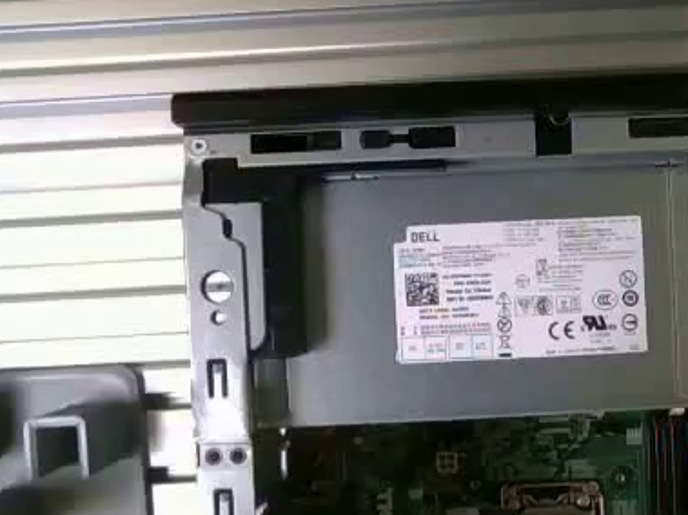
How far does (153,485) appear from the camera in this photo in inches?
15.20

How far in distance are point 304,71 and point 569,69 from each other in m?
0.14

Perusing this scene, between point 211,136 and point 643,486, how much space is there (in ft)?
0.91

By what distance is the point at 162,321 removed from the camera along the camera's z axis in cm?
39.0

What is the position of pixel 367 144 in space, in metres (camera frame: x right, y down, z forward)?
(0.007, -0.033, 0.216)

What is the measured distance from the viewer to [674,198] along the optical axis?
0.22 meters

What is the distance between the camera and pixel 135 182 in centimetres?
39.5

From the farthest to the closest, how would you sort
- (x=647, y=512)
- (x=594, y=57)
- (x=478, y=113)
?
1. (x=594, y=57)
2. (x=647, y=512)
3. (x=478, y=113)

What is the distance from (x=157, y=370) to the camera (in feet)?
1.27

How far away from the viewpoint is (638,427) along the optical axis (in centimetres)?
34.8

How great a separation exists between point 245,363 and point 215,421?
0.02m

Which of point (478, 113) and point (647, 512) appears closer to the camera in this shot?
point (478, 113)

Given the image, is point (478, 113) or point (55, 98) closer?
point (478, 113)

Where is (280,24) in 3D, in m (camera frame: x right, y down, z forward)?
(-0.032, -0.121, 0.389)

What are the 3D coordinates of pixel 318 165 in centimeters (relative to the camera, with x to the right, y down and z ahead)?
(-0.7, -2.7, 22.0)

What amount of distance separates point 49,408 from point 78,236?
3.62 inches

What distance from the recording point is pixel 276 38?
0.39 meters

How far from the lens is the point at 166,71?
395 millimetres

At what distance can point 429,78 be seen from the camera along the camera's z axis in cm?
37.8

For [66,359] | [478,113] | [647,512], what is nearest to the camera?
[478,113]

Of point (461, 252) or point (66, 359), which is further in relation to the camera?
point (66, 359)

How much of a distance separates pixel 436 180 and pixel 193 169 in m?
0.07

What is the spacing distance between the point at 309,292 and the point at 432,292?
3.8cm
